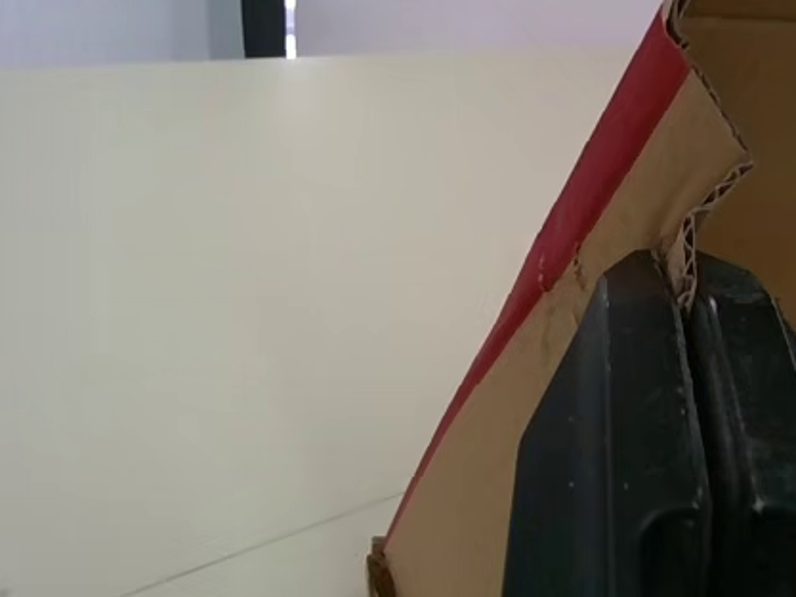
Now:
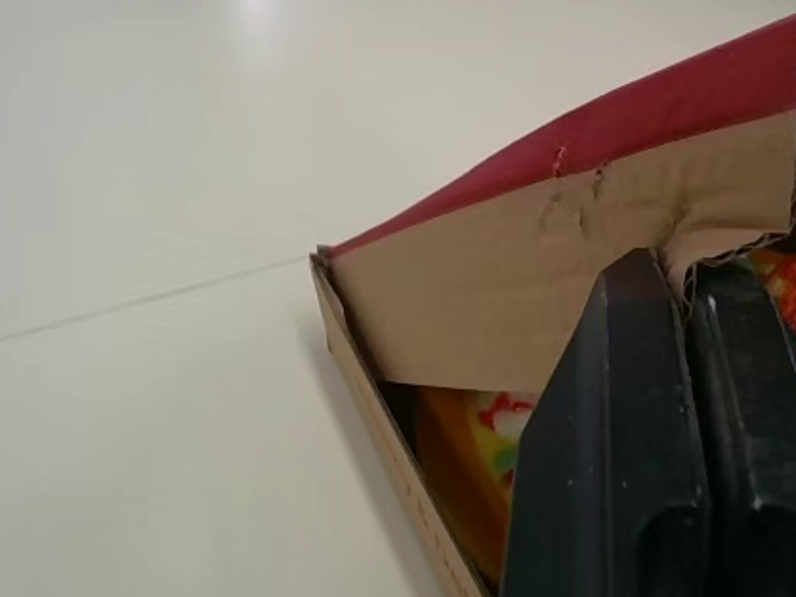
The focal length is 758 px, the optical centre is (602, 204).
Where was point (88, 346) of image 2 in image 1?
[112, 567]
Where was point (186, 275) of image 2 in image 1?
[218, 468]
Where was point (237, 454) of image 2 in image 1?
out of view
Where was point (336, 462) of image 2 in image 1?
out of view
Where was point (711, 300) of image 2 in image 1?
on the gripper
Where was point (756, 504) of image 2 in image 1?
on the gripper
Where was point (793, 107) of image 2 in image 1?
on the gripper
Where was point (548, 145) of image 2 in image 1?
on the gripper
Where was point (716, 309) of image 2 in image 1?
on the gripper
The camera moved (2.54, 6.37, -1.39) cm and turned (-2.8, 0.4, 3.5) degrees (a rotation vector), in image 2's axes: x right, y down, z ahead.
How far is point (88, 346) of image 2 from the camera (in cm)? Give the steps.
Same point in image 1: (112, 567)
Lens distortion: too large to triangulate
Depth ~ 25.3 cm
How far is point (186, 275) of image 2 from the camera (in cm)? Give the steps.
Same point in image 1: (218, 468)
Lens distortion: small
With the camera's turn undone = (218, 468) rotated by (2.8, -0.4, -3.5) degrees = (233, 451)
Shift in y = 451 - 275 = 176 px
Pixels from centre = 451 - 204 = 247 px
Depth = (focal length * move down - pixels from centre * move ahead) / shift = (758 * 6.37 - 247 * (-1.39)) / 176 = (4828.46 - (-343.33)) / 176 = 5171.79 / 176 = 29.4 cm
